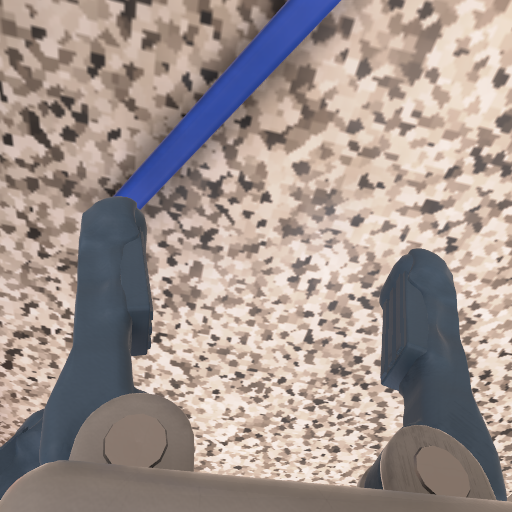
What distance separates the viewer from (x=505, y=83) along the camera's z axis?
127 millimetres

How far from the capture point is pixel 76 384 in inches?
2.70

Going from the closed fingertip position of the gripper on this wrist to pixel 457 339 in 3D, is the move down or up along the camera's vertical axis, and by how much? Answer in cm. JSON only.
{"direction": "down", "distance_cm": 2.2}

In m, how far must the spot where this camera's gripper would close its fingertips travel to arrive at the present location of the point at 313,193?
0.040

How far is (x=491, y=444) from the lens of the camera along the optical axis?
76 mm

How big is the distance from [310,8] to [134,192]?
0.080m

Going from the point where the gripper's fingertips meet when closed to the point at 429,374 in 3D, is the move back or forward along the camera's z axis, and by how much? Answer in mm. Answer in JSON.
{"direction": "back", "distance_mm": 35}

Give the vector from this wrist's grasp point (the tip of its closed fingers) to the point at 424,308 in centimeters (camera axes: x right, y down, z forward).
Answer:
(3.9, 1.5, -2.0)

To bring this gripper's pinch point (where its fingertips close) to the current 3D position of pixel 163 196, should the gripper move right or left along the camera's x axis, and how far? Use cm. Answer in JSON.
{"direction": "left", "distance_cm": 4.0}

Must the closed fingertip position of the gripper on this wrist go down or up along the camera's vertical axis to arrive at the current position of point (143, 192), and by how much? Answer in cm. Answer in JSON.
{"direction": "up", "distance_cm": 2.1}

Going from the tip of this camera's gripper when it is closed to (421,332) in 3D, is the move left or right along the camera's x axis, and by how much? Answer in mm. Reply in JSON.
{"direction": "right", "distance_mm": 35}

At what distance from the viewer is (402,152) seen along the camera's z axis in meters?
0.141

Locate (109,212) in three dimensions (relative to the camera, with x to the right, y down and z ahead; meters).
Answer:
(-0.037, -0.011, 0.101)

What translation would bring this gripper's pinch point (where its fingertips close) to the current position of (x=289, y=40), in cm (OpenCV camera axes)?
(0.5, -5.9, -0.9)

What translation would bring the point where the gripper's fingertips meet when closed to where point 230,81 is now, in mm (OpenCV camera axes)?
(-12, -51, -2)

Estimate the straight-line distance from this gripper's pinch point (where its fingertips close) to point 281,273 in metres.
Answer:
0.052

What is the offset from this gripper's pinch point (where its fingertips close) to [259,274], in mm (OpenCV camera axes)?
(-3, 9, 52)

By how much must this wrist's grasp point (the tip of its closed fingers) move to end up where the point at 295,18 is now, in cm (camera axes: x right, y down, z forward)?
(0.6, -6.4, -1.3)
